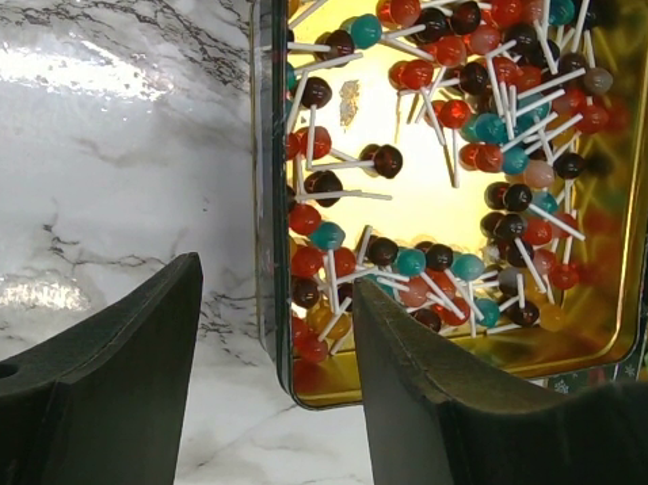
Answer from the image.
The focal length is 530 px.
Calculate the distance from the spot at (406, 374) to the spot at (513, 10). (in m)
about 0.21 meters

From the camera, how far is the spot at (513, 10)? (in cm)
about 24 centimeters

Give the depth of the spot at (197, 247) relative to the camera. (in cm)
about 24 centimeters

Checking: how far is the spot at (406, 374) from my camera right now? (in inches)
about 3 inches

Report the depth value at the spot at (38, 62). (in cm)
about 20 centimeters

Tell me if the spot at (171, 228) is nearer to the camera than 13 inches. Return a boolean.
true

